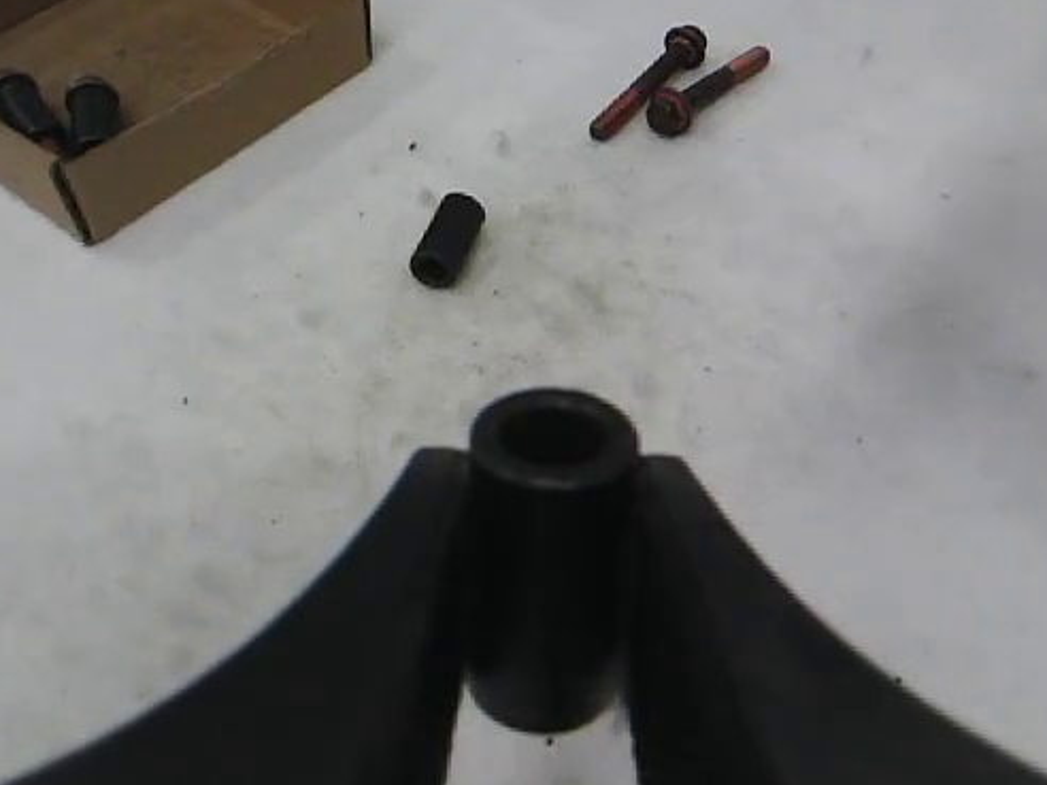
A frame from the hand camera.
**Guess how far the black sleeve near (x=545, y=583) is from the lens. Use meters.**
0.104 meters

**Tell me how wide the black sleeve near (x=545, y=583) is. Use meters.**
0.016 meters

